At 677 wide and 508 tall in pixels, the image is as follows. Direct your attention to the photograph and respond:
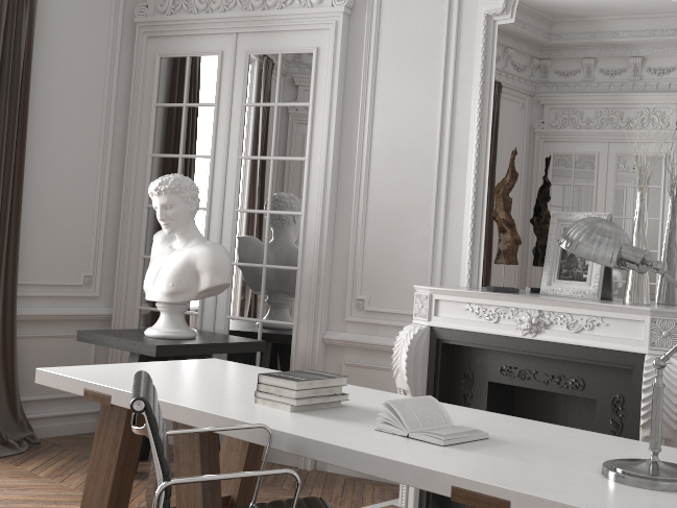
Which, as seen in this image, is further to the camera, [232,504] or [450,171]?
[450,171]

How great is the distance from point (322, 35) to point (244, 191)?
108 cm

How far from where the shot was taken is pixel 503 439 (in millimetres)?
2861

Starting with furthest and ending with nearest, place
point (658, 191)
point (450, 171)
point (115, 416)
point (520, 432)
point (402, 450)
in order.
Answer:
point (450, 171)
point (658, 191)
point (115, 416)
point (520, 432)
point (402, 450)

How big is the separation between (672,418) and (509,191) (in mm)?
1441

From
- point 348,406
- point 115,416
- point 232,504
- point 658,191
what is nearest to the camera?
point 348,406

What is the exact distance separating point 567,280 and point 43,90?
3464mm

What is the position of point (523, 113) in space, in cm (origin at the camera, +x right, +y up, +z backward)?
(99, 76, -487)

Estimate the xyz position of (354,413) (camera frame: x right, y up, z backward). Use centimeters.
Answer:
(6, -54, -318)

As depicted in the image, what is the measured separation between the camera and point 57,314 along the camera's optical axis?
5.99m

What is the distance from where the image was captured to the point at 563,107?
15.4 feet

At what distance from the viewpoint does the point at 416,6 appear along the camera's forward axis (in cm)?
534

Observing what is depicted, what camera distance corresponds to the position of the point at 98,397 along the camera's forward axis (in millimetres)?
3498

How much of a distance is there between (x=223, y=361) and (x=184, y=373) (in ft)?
1.61

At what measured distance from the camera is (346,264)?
551 cm

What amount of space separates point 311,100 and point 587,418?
2471mm

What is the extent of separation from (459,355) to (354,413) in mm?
1703

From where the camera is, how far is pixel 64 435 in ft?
20.0

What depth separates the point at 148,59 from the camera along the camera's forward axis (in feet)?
20.3

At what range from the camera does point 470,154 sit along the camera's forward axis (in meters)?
5.11

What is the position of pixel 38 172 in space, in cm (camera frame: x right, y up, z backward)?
(-187, 51, -589)

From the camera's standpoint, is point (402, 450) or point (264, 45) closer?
point (402, 450)

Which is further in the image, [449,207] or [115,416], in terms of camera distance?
[449,207]
